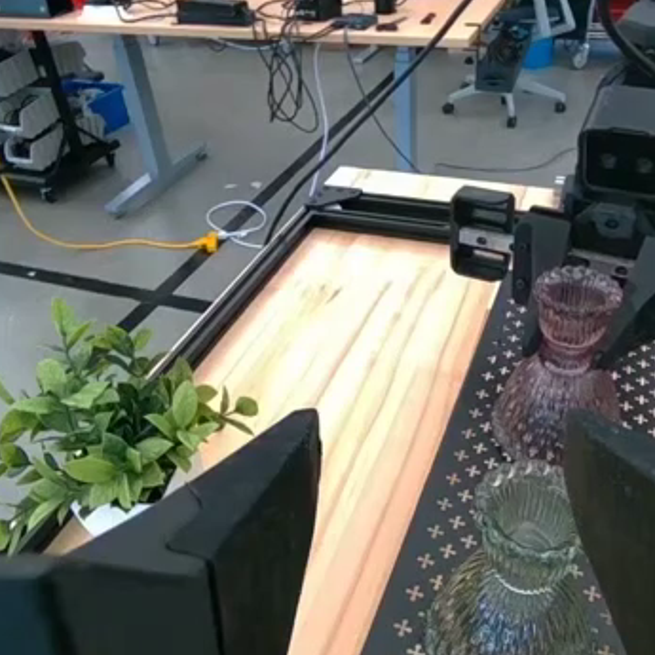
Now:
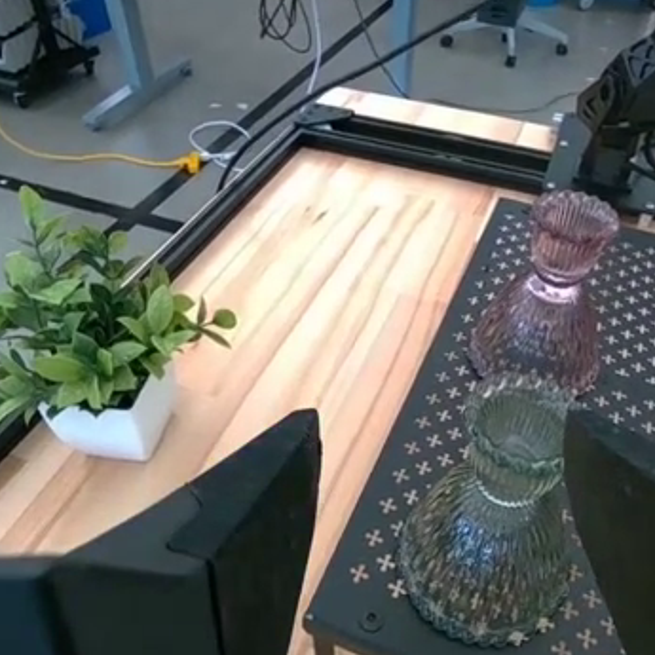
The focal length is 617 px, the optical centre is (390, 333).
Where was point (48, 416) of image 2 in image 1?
[81, 515]
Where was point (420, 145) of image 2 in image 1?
[428, 217]
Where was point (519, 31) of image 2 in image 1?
[517, 94]
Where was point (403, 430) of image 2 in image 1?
[425, 513]
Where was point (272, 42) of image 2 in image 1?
[281, 124]
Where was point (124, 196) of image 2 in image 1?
[146, 279]
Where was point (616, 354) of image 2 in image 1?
[631, 420]
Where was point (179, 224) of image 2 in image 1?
[199, 305]
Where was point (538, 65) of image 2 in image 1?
[538, 123]
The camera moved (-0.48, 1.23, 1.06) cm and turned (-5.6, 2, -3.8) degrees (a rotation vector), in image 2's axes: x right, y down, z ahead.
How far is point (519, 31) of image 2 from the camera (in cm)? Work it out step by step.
Match in image 1: (517, 94)
Lens distortion: small
With the camera's turn undone = (517, 94) rotated by (5.6, -2, 3.8) degrees = (518, 33)
Disparity in y = 33 − 31 = 2 px, too small to triangulate
Depth by eye ≈ 374.7 cm
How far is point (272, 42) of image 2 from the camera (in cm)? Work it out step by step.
Match in image 1: (281, 124)
Lens distortion: small
With the camera's turn undone = (281, 124) rotated by (5.6, -2, 3.8) degrees = (271, 45)
Disparity in y = 45 − 42 = 3 px, too small to triangulate
Depth by eye ≈ 353.0 cm
